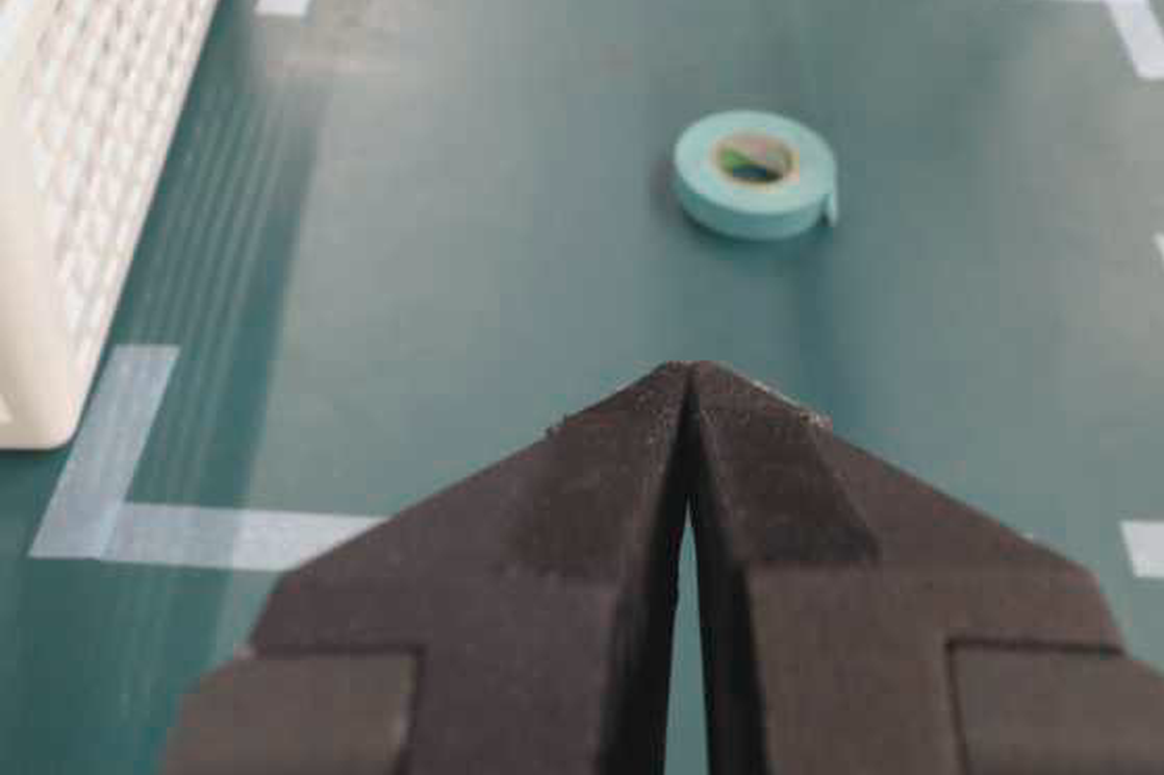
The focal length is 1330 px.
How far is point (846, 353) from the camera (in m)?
0.39
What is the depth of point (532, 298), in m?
0.40
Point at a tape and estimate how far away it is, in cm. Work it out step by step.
Pixel: (756, 173)
Endpoints: (677, 175), (836, 175)
Size in pixels = 836 - 677 = 159 px
Actual size ~ 5.2 cm
Depth = focal length * actual size / size in pixels = 1330 * 5.2 / 159 = 43.5 cm
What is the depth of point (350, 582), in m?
0.08
